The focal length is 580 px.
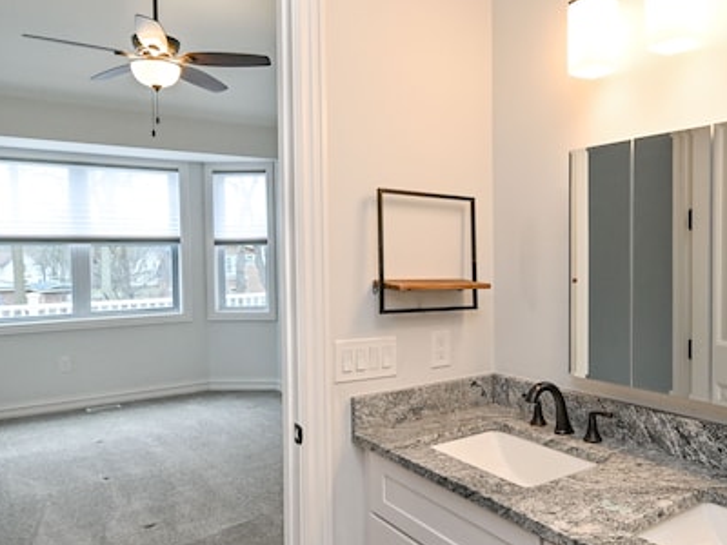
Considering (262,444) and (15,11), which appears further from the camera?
(262,444)

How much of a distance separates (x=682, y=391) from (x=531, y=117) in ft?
3.01

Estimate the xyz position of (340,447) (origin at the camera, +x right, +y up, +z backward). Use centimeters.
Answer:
(-6, -49, -165)

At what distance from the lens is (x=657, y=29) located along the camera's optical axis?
1.28m

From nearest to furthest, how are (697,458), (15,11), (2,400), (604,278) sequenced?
1. (697,458)
2. (604,278)
3. (15,11)
4. (2,400)

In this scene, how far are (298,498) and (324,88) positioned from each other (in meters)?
1.13

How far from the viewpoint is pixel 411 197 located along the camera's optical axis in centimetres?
177

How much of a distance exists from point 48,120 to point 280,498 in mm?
3576

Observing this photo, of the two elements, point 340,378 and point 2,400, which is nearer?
point 340,378

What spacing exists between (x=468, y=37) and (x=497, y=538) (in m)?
1.49

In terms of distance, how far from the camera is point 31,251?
5412 mm

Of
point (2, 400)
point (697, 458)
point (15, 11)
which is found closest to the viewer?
point (697, 458)

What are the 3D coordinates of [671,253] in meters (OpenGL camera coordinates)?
(0.77, 0.05, -1.36)

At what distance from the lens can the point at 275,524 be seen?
2983 millimetres

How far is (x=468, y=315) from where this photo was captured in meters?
1.88

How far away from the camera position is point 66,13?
351 cm

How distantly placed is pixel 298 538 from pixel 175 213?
187 inches

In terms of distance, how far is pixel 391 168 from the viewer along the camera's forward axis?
1732 millimetres

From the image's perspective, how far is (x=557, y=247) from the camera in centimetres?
169

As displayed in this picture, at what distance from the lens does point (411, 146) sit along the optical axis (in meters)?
1.76

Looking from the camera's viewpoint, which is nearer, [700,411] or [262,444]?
[700,411]

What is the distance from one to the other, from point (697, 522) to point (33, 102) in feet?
17.3

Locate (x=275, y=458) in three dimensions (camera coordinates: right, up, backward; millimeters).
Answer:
(-568, -1242, -3960)
